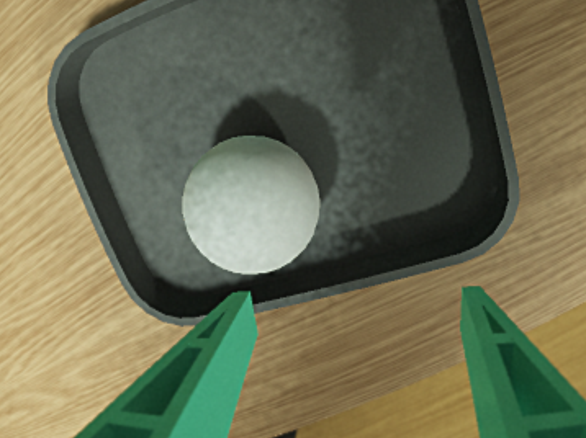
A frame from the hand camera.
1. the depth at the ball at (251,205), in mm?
176 millimeters.
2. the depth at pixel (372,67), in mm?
203 millimeters.
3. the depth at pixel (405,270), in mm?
212 millimeters.
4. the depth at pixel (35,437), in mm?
349 millimeters.
